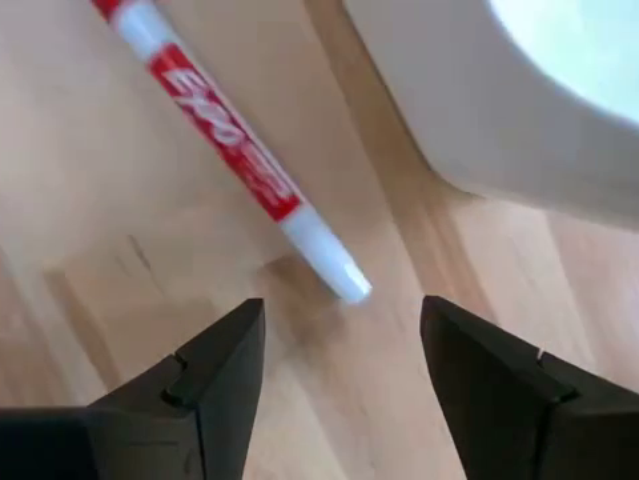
Please estimate how far pixel (x=386, y=407) lies from the red marker seen at (x=222, y=138). Give it in cm.
Answer: 9.1 cm.
How far from the camera would you say the red marker seen at (x=222, y=138) is, in cm?
Answer: 10.8 cm.
Please tell me the depth of pixel (x=326, y=136) as seen from the camera. Give it in cm.
Answer: 11.9 cm.
Please report the distance between the lens and pixel (x=439, y=338). Give it in cm.
Answer: 9.4 cm.
How far back from the lens is pixel (x=305, y=291), in cm?
Answer: 12.2 cm.
